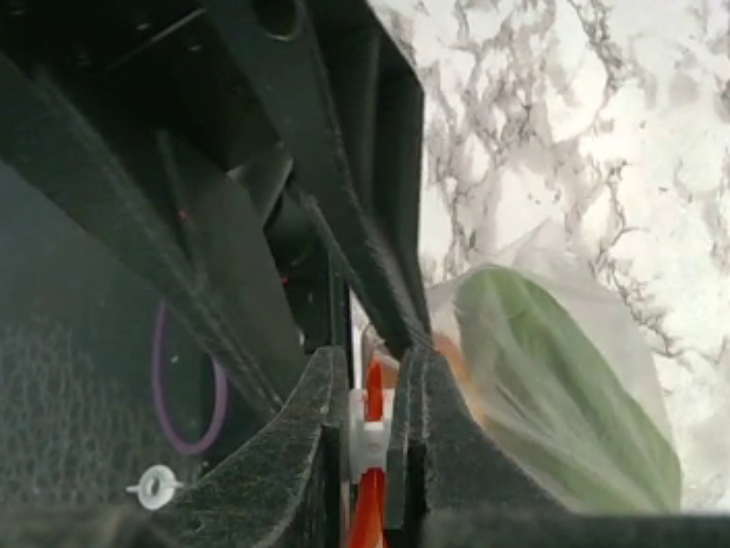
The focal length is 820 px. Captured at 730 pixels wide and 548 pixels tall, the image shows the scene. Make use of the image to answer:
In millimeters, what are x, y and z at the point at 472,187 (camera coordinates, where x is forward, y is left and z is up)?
(620, -83, 67)

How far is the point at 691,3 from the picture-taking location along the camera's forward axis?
59.9 cm

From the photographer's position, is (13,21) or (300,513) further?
(13,21)

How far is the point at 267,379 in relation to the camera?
17.2cm

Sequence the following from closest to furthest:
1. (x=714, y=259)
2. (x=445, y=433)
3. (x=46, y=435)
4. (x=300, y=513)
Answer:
(x=300, y=513)
(x=445, y=433)
(x=714, y=259)
(x=46, y=435)

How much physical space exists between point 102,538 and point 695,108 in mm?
602

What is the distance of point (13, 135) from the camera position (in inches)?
6.17

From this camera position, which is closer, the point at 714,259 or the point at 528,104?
the point at 714,259

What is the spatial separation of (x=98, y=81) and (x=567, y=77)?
0.510 m

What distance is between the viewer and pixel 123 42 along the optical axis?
0.572 ft

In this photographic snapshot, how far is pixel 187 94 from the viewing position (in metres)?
0.191

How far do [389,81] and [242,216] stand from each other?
49 millimetres

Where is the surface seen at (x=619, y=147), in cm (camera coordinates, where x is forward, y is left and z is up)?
(58.1, -18.6, 9.2)

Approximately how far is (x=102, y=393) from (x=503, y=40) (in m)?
0.443

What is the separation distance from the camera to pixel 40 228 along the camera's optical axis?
31.48 inches

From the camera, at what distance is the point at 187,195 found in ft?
0.591

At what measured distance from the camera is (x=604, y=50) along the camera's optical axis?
615 millimetres

